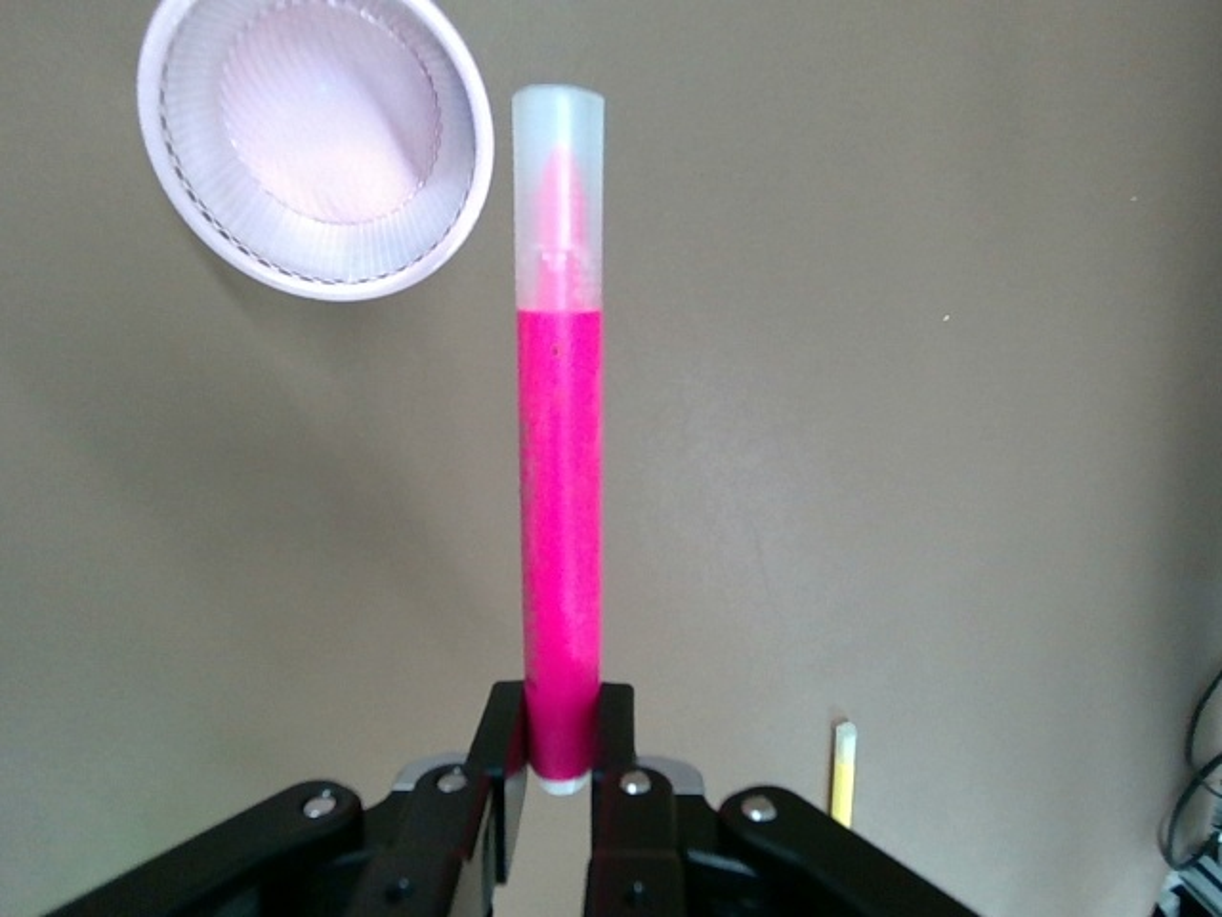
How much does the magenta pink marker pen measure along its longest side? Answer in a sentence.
Based on the photo, the length of the magenta pink marker pen is estimated at 0.132 metres.
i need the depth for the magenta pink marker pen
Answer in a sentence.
The depth of the magenta pink marker pen is 0.124 metres.
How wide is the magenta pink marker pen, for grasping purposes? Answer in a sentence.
The width of the magenta pink marker pen is 0.015 metres.
